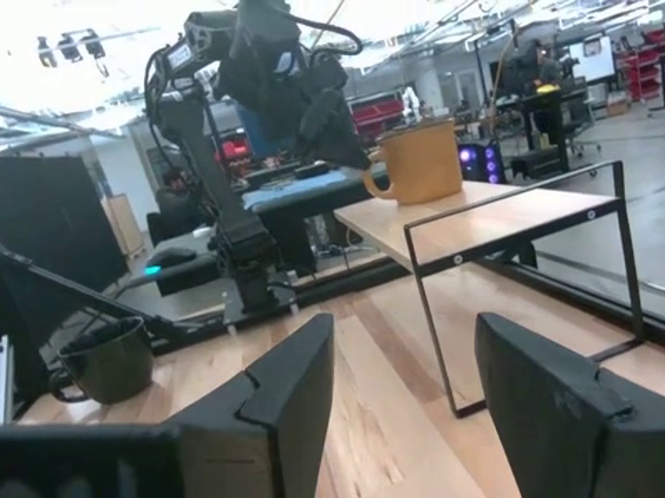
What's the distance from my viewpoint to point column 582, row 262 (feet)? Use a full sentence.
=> From the viewpoint of this photo, point column 582, row 262 is 8 feet away.
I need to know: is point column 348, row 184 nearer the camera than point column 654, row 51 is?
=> Yes.
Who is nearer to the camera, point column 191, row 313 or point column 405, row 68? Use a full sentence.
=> Of point column 191, row 313 and point column 405, row 68, the one in front from the camera's view is point column 191, row 313.
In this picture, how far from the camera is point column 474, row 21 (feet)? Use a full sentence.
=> Measured from the camera, point column 474, row 21 is 14 feet away.
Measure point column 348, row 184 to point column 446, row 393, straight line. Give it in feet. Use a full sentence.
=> The straight-line distance between point column 348, row 184 and point column 446, row 393 is 3 feet.
